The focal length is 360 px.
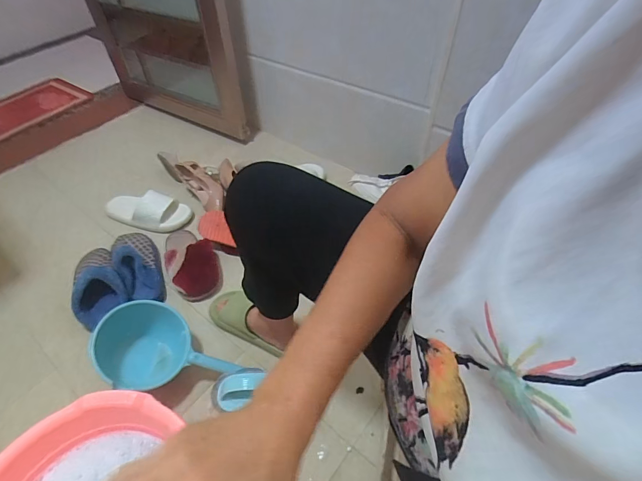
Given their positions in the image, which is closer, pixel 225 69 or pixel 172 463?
pixel 172 463

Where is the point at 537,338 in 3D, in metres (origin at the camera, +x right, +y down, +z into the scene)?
(0.109, 0.050, 0.193)

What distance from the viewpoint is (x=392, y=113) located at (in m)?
1.04

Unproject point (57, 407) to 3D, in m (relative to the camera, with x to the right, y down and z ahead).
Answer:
(-0.567, 0.357, 0.739)

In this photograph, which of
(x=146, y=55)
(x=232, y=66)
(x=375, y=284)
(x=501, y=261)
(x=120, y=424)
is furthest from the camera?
(x=146, y=55)

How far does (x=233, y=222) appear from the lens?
0.50 m

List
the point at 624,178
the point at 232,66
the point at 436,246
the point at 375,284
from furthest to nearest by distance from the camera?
the point at 232,66 → the point at 375,284 → the point at 436,246 → the point at 624,178

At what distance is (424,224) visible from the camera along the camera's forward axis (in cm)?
31.2

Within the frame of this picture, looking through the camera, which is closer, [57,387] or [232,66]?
[57,387]

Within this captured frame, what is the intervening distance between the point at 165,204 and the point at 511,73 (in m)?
1.03

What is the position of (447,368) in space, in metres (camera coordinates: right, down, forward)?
(0.085, 0.087, 0.253)

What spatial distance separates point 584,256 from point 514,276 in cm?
3.2

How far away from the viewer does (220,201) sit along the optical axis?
43.20 inches

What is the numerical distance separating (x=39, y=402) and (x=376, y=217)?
85.2cm

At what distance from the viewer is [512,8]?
2.308ft

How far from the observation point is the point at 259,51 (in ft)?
3.81

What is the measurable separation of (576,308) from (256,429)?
0.642ft

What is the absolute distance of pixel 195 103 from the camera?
1398 mm

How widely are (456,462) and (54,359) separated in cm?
90.3

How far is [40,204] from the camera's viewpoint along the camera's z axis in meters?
1.13

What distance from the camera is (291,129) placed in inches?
54.63

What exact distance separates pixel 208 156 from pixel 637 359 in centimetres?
142.0

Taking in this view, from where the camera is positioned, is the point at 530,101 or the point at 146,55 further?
the point at 146,55
